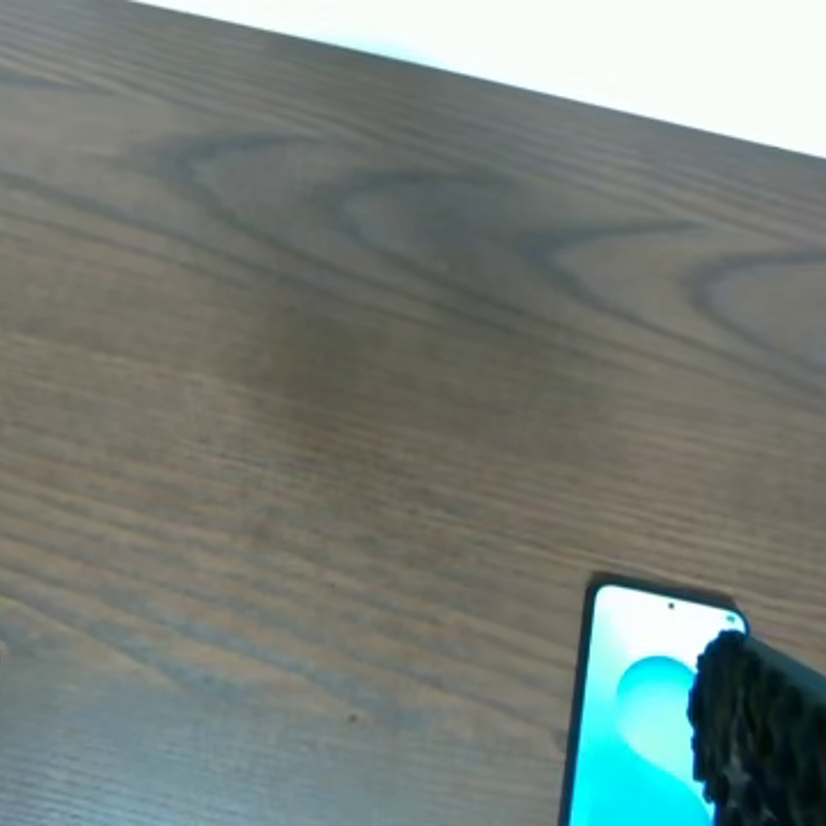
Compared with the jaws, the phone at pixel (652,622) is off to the right.
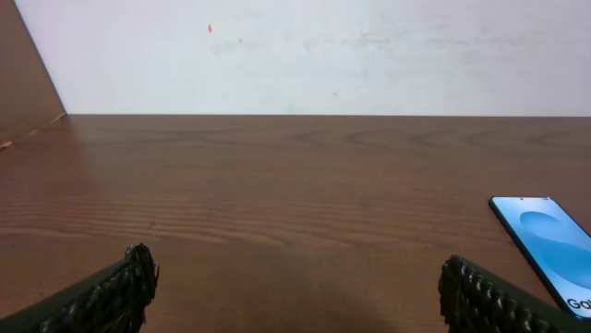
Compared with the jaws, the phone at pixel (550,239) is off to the right.
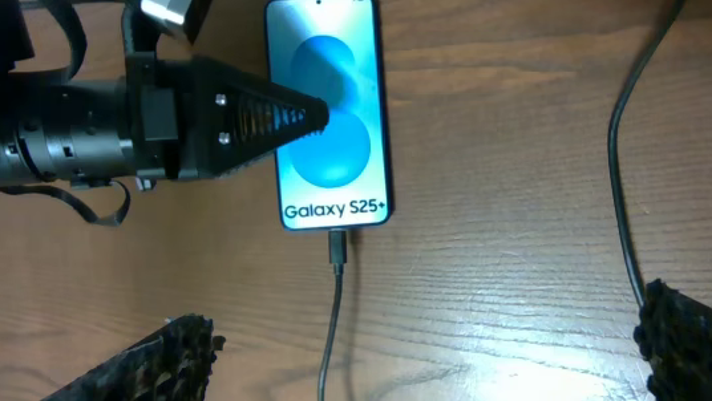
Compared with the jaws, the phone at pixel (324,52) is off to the left.
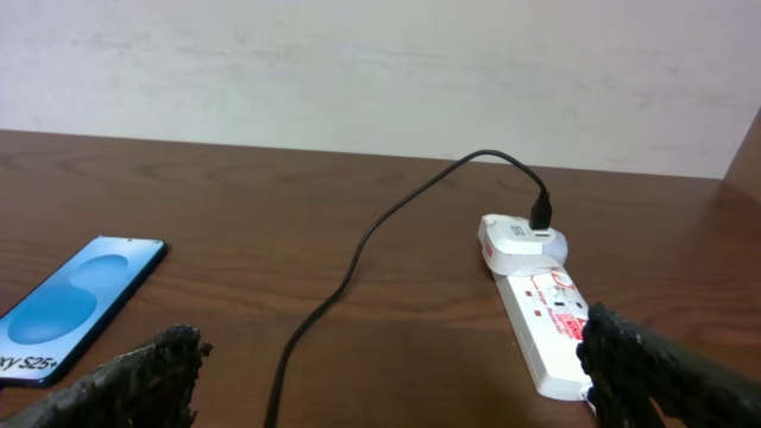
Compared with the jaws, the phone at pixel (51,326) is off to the left.
